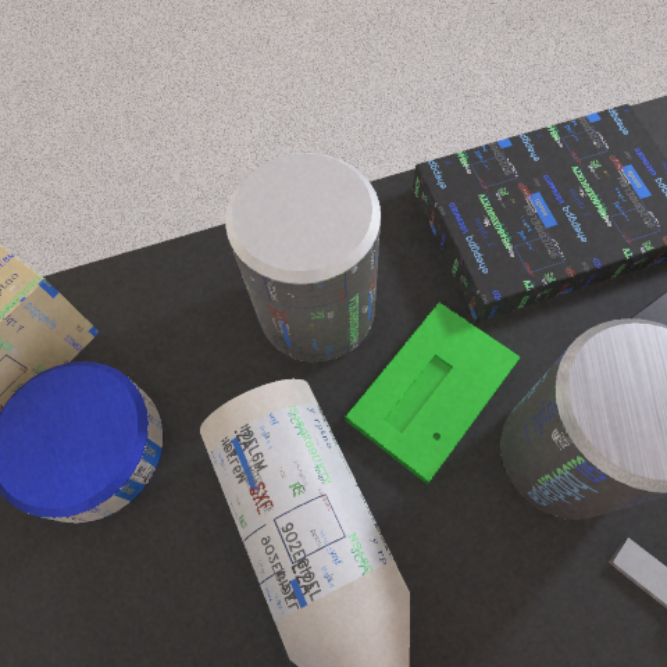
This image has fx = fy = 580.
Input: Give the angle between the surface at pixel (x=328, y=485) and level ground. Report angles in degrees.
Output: 34°
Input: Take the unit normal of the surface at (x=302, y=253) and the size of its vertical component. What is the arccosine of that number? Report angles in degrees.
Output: 0°
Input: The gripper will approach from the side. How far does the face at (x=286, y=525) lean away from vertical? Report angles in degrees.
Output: 77°
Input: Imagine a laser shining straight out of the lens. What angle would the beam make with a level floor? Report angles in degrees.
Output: 67°
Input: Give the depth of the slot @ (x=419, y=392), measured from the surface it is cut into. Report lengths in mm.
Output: 4 mm
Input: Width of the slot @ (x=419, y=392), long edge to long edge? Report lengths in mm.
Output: 13 mm
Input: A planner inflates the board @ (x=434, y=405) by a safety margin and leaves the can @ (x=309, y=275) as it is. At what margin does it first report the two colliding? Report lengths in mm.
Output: 23 mm
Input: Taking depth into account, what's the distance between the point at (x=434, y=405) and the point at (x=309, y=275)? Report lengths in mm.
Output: 123 mm
